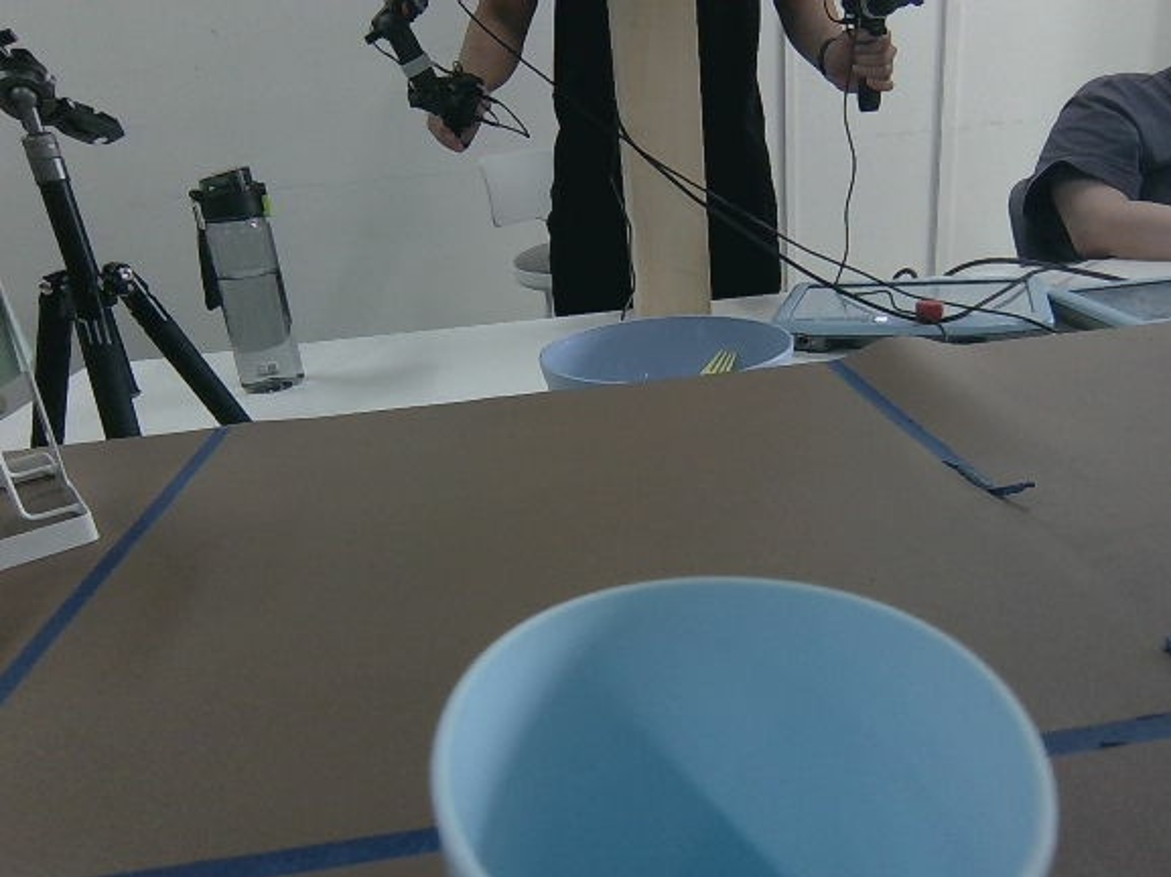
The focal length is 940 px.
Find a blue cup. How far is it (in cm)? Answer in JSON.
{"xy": [670, 782], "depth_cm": 16.9}
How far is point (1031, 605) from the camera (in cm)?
34.1
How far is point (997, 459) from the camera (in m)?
0.465
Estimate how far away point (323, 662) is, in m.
0.341
